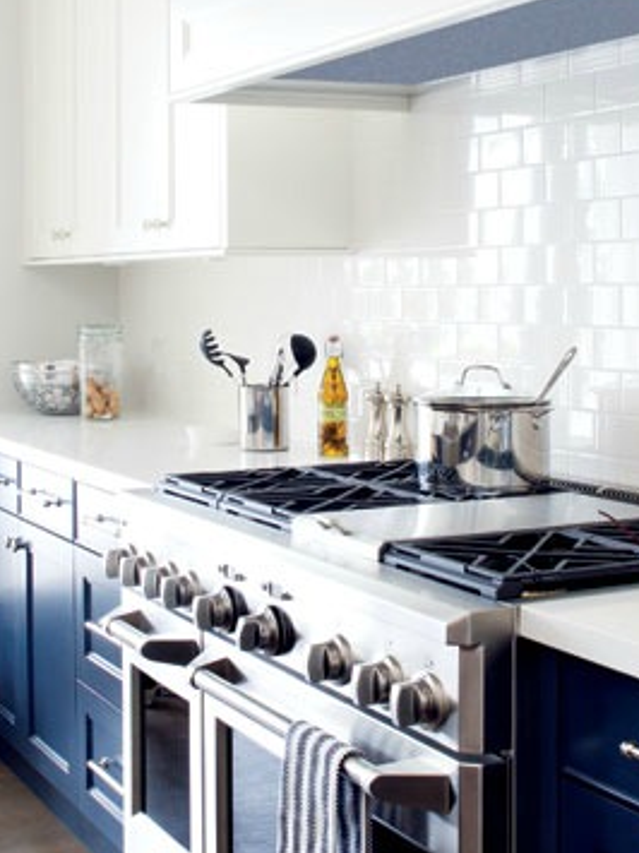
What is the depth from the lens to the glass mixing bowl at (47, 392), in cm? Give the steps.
Edge pixels: (14, 386), (79, 386)
Physical size parallel to the image plane: about 18.7 cm
Size in pixels = 79 - 14 = 65 px
Focal length: about 1610 px
Distance from the camera = focal length * physical size / size in pixels = 1610 * 18.7 / 65 = 463.2 cm
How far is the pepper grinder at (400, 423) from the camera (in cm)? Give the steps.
Edge pixels: (399, 385), (400, 460)
Physical size parallel to the image plane: about 15.5 cm
Size in pixels = sqrt((400 - 399)^2 + (460 - 385)^2) = 75 px
Distance from the camera = focal length * physical size / size in pixels = 1610 * 15.5 / 75 = 332.7 cm
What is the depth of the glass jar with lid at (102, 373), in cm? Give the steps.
Edge pixels: (99, 326), (99, 420)
Physical size parallel to the image plane: about 26.9 cm
Size in pixels = 420 - 326 = 94 px
Distance from the camera = focal length * physical size / size in pixels = 1610 * 26.9 / 94 = 460.7 cm
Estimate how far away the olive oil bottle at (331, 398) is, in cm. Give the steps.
Edge pixels: (333, 335), (333, 460)
Physical size parallel to the image plane: about 27.5 cm
Size in pixels = 460 - 335 = 125 px
Distance from the camera = focal length * physical size / size in pixels = 1610 * 27.5 / 125 = 354.2 cm
